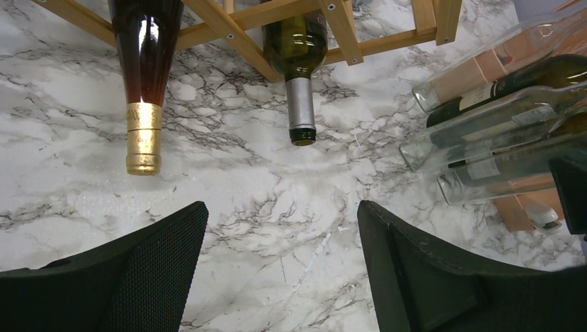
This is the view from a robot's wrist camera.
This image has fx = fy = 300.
A gripper sweeps horizontally across the image from the left edge to the right edge. Which does it pass first, the dark bottle near column 559, row 72 or the wine bottle near column 145, row 19? Answer: the wine bottle
Does a band rising from the image's bottom edge touch the dark bottle near column 559, row 72 before it touches the wine bottle near column 145, row 19? Answer: yes
If you extend the line from the wine bottle near column 145, row 19 through the dark bottle near column 559, row 72 beyond the dark bottle near column 559, row 72, does it keep heading left or right horizontally? Answer: right
